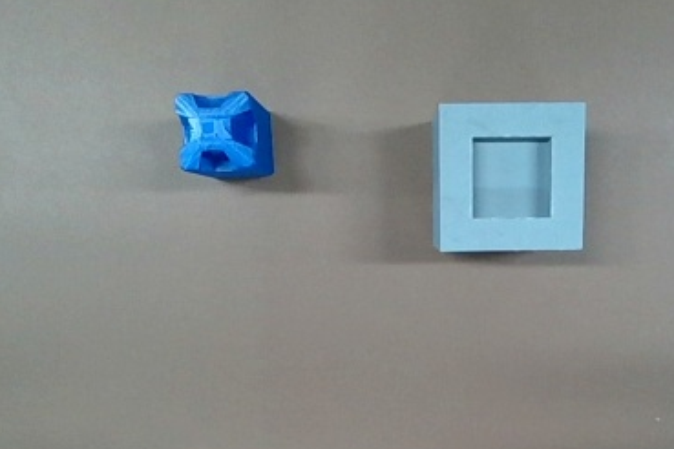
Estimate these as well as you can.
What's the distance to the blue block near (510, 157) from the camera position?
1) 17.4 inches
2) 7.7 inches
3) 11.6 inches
1

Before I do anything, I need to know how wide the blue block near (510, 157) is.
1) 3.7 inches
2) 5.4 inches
1

